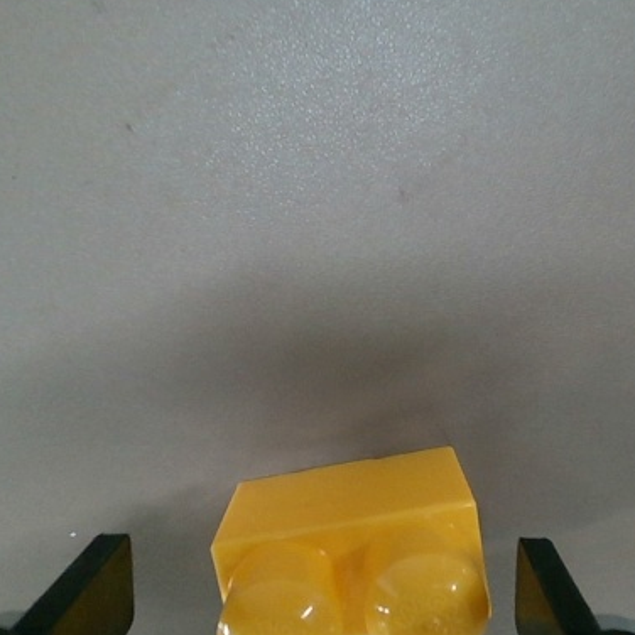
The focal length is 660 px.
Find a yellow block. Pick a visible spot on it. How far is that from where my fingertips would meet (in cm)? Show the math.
Where the fingertips would meet: at (327, 553), depth ≈ 16.4 cm
Yellow block: at (353, 551), depth ≈ 15.2 cm
Forward = object depth - fingertip depth = 15.2 - 16.4 = -1.2 cm
Right of the fingertips ≈ 0.7 cm
Down from the fingertips ≈ -0.5 cm
Total distance = √(forward² + right² + down²) = √((-1.2)² + 0.7² + (-0.5)²) = 1.5 cm
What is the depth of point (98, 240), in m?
0.175
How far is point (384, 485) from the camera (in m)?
0.169
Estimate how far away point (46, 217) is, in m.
0.173
